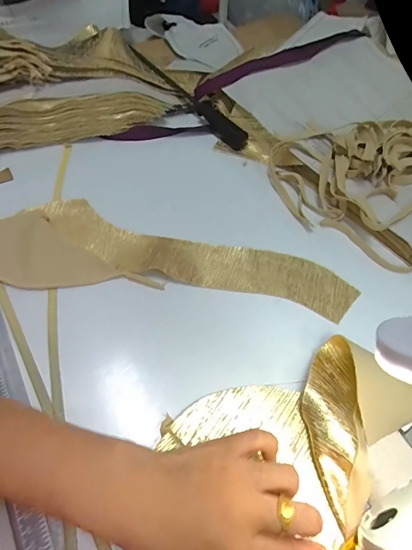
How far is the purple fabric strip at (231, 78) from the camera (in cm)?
49.6
